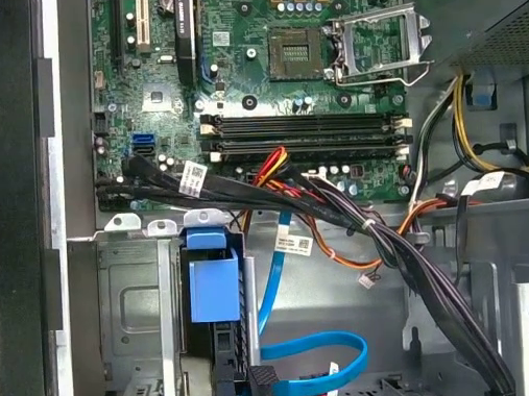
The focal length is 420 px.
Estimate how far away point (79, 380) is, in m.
0.241
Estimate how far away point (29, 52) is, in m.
0.159
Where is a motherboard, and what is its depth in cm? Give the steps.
Location: (220, 68)
Edges: (93, 86), (404, 86)
Apparent size = 404 − 93 = 311 px
True size ≈ 24.2 cm
Depth = focal length × true size / apparent size = 420 × 24.2 / 311 = 32.7 cm
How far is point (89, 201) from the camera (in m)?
0.289
